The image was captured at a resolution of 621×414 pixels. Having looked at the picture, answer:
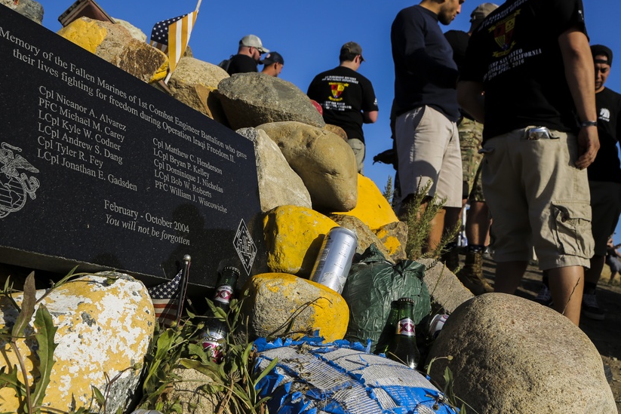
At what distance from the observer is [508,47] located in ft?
11.9

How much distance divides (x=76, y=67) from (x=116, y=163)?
45 cm

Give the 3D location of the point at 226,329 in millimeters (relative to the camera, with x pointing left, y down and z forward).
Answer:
(371, 540, 2509)

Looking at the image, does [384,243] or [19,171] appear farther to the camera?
[384,243]

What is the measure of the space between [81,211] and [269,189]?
142 centimetres

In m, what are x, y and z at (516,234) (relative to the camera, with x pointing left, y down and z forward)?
(-1.31, 0.18, 3.62)

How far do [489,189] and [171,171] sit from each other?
2.09 m

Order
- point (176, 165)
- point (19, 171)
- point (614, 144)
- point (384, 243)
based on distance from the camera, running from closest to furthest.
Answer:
point (19, 171), point (176, 165), point (384, 243), point (614, 144)

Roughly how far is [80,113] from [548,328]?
7.17 ft

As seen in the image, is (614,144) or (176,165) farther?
(614,144)

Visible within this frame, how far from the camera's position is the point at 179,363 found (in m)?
2.15

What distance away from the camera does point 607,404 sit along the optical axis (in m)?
2.26

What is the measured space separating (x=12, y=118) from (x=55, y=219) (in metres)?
0.41

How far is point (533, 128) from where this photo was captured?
335 cm

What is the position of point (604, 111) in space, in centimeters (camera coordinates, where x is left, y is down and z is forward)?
(-296, -96, 574)

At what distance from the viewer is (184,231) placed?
273 centimetres

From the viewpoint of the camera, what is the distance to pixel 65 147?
2263 millimetres

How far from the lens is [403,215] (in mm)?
4707

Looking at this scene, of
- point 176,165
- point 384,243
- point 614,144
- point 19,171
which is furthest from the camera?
point 614,144

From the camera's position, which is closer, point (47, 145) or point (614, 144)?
point (47, 145)

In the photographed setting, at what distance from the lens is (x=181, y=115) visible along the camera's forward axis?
115 inches

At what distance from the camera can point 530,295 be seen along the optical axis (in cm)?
645

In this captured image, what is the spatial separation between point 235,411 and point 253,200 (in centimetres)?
144
